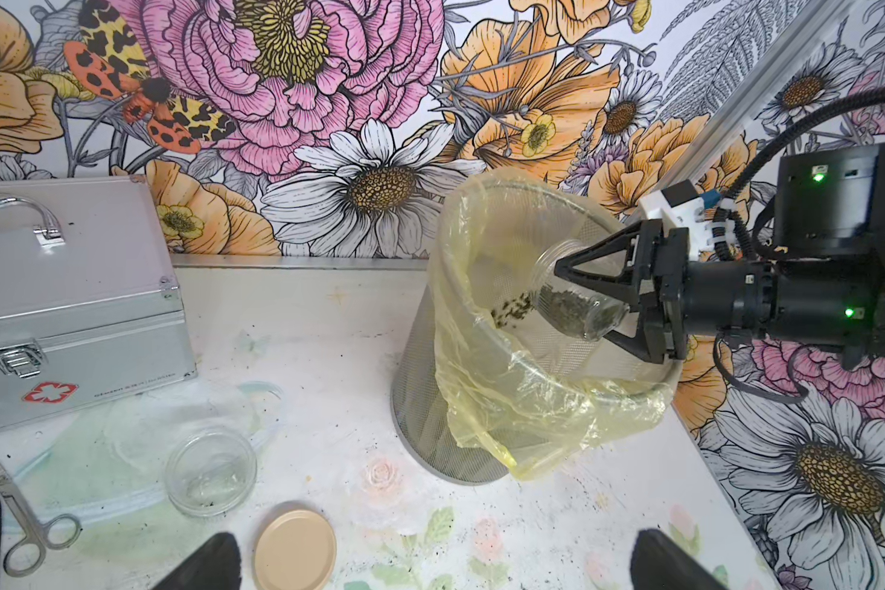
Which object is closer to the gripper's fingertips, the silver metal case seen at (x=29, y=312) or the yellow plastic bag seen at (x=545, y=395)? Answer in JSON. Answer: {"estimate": "yellow plastic bag"}
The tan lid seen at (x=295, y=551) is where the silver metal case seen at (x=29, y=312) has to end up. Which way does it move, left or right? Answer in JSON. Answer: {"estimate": "right"}
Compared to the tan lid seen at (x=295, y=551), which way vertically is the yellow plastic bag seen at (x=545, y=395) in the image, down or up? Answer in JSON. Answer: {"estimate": "up"}
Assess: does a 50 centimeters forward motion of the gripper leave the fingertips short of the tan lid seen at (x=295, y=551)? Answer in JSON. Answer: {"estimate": false}
